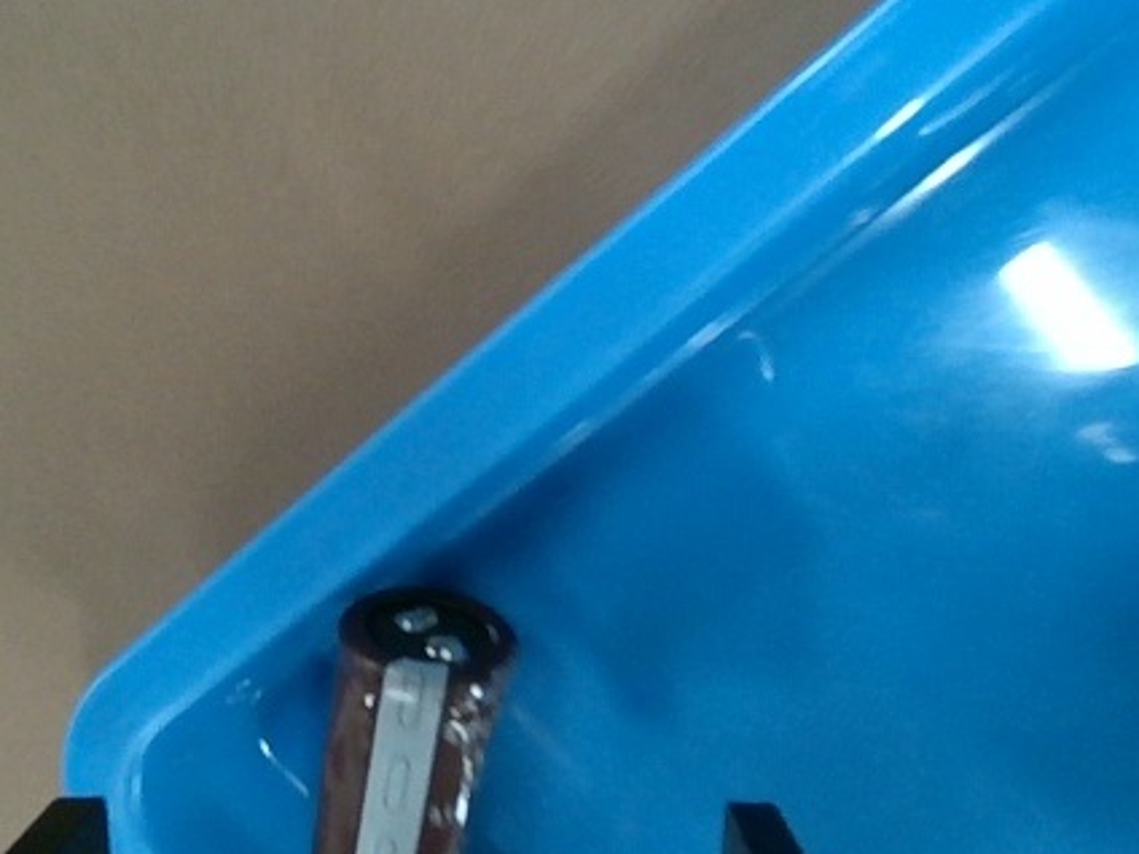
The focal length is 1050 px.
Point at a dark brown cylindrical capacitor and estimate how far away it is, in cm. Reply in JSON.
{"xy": [428, 656], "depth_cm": 16.3}
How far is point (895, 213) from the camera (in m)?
0.148
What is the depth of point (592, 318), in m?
0.132
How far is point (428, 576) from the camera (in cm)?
18.1
